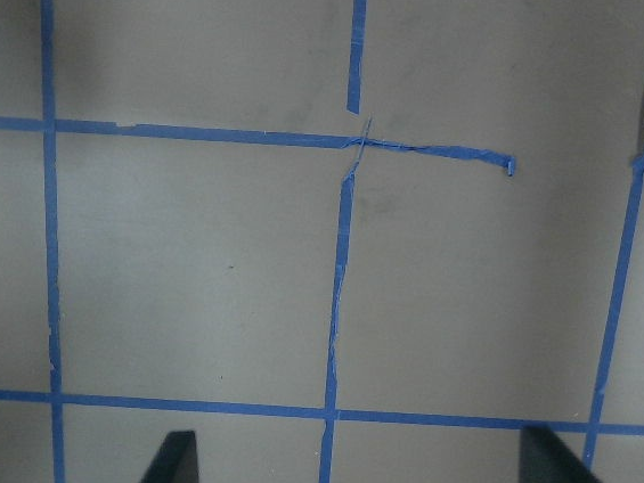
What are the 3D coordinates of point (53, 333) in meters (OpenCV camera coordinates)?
(-0.235, 0.080, 0.457)

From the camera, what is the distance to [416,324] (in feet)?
1.504

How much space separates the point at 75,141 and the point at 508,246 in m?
0.368

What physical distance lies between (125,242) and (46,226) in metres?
0.068

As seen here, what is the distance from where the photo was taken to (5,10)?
41.1 cm

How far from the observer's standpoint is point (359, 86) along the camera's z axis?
42.3 cm

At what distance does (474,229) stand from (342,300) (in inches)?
4.95

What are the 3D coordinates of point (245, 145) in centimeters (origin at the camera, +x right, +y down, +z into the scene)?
(-6.2, -7.8, 43.1)

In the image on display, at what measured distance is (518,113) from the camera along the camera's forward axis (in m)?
0.427

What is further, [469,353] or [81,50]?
[469,353]

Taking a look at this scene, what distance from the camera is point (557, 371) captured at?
46.7 centimetres

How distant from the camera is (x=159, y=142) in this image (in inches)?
16.91

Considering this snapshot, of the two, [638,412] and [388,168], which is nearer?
[388,168]

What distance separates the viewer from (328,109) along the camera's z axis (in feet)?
1.397

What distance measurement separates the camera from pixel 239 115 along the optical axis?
0.426 meters

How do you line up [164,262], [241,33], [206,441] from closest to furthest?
[241,33]
[164,262]
[206,441]

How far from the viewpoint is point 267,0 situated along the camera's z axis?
16.19 inches

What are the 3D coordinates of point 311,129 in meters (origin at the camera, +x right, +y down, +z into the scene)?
(-0.008, -0.091, 0.429)

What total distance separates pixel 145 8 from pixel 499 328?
0.391 metres

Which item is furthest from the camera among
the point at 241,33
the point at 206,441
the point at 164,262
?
the point at 206,441

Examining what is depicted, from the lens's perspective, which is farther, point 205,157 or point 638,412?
point 638,412

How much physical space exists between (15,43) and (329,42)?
9.77 inches

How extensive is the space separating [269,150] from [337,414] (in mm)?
239
